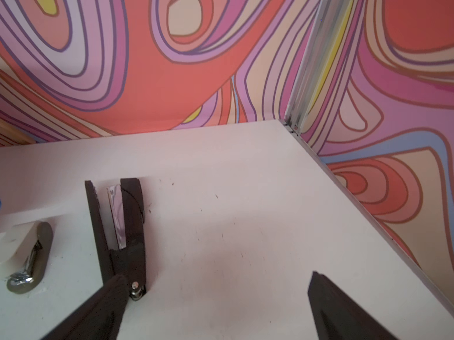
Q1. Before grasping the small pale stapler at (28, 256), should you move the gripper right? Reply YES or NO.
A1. NO

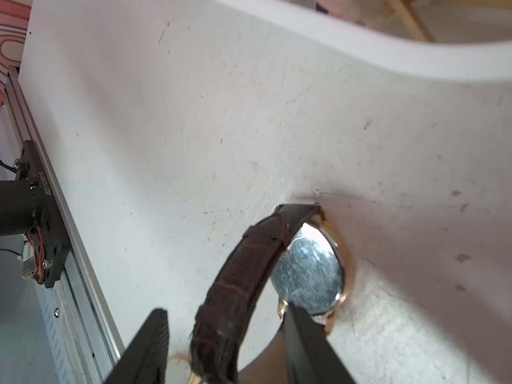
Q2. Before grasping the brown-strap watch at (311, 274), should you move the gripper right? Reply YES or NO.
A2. YES

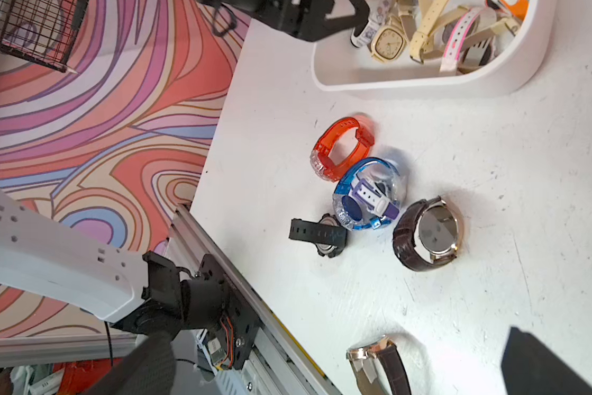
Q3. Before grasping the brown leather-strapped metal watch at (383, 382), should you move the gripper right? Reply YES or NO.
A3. YES

